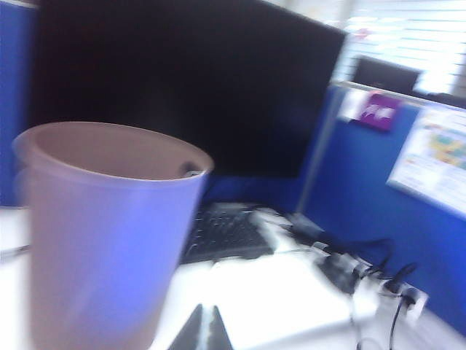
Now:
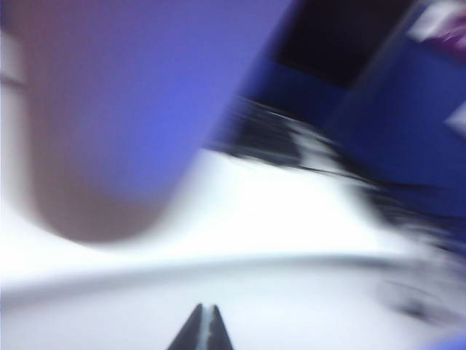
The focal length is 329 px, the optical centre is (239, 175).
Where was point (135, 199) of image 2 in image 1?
[127, 327]
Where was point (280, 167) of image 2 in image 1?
[253, 258]
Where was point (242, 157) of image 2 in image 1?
[218, 259]
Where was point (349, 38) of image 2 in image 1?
[282, 143]
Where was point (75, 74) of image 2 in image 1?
[74, 262]
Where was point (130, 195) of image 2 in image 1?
[123, 325]
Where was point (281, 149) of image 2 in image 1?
[250, 242]
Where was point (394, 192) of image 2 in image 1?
[368, 249]
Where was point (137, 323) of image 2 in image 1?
out of view
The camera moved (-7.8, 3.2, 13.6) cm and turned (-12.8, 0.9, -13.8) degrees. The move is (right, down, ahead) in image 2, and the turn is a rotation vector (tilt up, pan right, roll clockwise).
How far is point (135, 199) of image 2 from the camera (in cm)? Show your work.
Same point in image 1: (127, 327)
Lens distortion: small
Corrected for the turn = (127, 327) rotated by (12.8, -0.9, 13.8) degrees = (106, 217)
Disparity in x = 106 - 135 = -29 px
Pixels from centre = 106 - 239 = -133 px
Depth = (focal length × move right - pixels from centre × move ahead) / disparity = (329 × (-7.8) - (-133) × 13.6) / (-29) = (-2566.2 - (-1808.8)) / (-29) = -757.4 / (-29) = 26.1 cm
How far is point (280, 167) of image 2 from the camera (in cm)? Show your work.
Same point in image 1: (253, 258)
Lens distortion: small
Corrected for the turn = (253, 258) rotated by (12.8, -0.9, 13.8) degrees = (237, 184)
Disparity in x = 237 - 280 = -43 px
Pixels from centre = 237 - 239 = -2 px
Depth = (focal length × move right - pixels from centre × move ahead) / disparity = (329 × (-7.8) - (-2) × 13.6) / (-43) = (-2566.2 - (-27.2)) / (-43) = -2539 / (-43) = 59.0 cm
